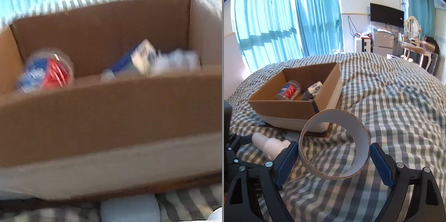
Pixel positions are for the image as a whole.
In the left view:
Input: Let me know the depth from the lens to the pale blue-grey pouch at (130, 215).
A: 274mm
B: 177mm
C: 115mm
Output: B
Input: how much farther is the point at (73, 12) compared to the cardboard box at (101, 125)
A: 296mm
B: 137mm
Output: B
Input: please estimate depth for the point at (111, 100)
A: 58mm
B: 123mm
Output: B
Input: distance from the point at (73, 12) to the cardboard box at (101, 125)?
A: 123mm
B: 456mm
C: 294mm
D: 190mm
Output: D
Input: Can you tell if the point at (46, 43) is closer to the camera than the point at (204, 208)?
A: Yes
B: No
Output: B
